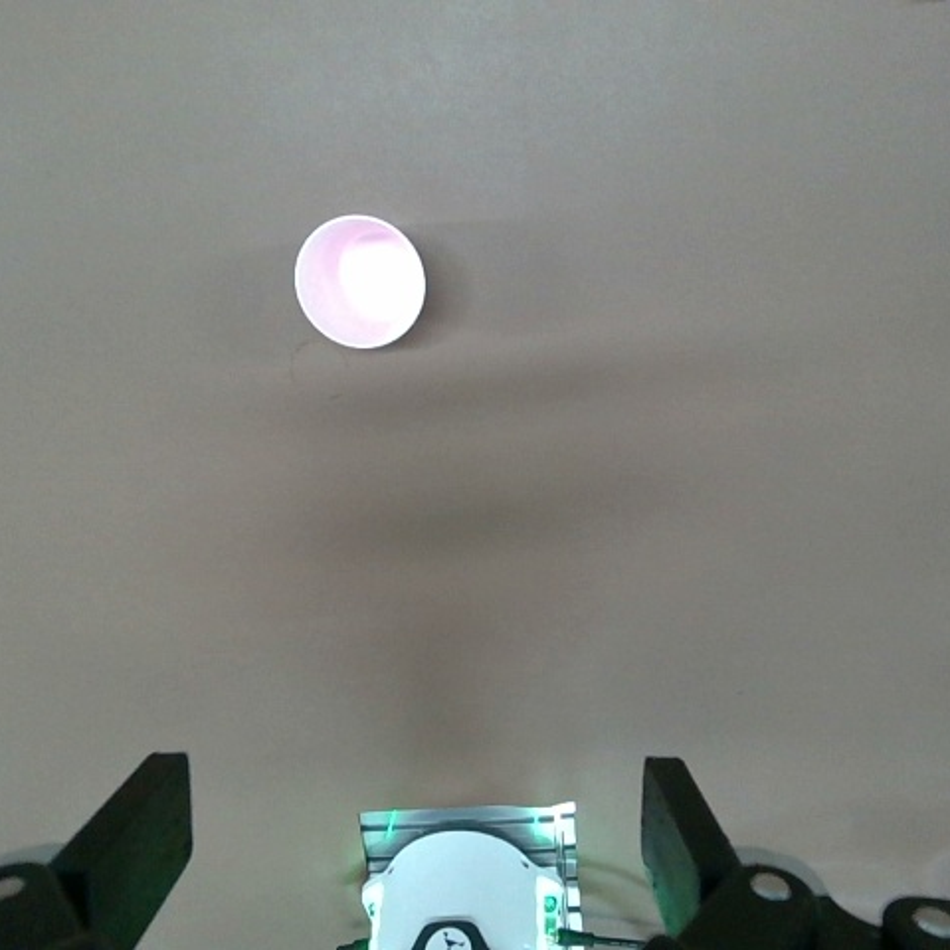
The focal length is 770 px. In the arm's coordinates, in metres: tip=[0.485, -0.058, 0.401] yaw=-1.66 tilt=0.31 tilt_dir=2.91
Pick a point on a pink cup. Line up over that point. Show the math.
Pink cup: at (359, 268)
Going straight down, the gripper lands at: (478, 352)
Offset right in the picture ≈ -0.078 m
Offset up in the picture ≈ 0.059 m
Picture right, in the arm's axes = (cos(yaw), sin(yaw)) = (cos(-1.66), sin(-1.66)) = (-0.089, -0.996)
Picture up, in the arm's axes = (-sin(yaw), cos(yaw)) = (0.996, -0.089)
Move = offset right · picture right + offset up · picture up = -0.078 · (-0.089, -0.996) + 0.059 · (0.996, -0.089) = (0.066, 0.072) m
New position = tip + move = (0.485, -0.058) + (0.066, 0.072) = (0.551, 0.014) m
Distance to move = √(0.066² + 0.072²) = 0.098 m
Lined up already (within 0.02 m)? 0.098 ≥ 0.02, so no
